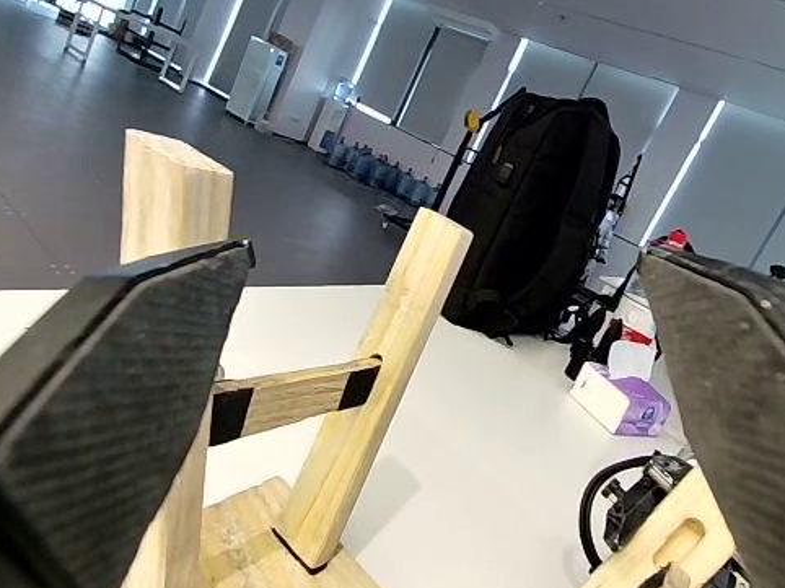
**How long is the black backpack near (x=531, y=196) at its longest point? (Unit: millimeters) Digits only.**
431

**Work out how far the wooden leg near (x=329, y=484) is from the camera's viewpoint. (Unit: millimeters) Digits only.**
280

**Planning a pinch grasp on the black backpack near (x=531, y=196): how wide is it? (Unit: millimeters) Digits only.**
254

